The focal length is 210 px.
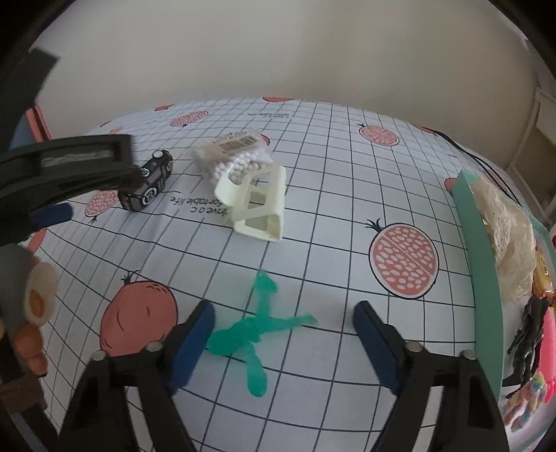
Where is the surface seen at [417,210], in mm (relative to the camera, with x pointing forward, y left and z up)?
(172, -129, 33)

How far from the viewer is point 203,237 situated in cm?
15.5

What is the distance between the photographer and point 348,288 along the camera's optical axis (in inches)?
5.13

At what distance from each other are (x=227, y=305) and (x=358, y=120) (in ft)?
1.097

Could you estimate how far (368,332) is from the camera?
9.0 cm

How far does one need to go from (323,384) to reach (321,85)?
0.514 metres

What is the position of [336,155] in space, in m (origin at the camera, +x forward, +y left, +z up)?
(0.220, -0.062, 0.100)

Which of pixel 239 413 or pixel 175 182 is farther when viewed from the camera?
pixel 175 182

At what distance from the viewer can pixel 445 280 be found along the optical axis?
12.9 centimetres

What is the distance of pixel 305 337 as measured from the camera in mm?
113

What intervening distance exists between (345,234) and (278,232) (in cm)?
5.1

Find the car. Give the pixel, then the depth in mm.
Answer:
[148, 183], 165 mm

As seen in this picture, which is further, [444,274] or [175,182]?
[175,182]

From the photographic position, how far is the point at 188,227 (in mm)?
161

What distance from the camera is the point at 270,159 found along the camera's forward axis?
176 mm

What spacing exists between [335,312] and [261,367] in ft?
0.178

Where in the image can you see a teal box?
[483,271]

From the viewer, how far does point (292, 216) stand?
0.166m

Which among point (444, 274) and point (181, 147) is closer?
point (444, 274)
